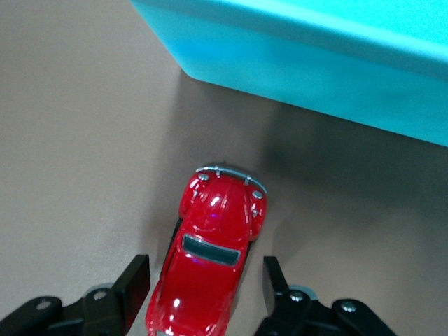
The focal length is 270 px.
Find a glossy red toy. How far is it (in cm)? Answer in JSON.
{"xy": [222, 203], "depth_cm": 14.6}
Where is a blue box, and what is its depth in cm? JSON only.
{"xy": [365, 62], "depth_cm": 7.7}
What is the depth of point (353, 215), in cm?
17.0
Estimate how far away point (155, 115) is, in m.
0.17
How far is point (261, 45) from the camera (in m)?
0.08
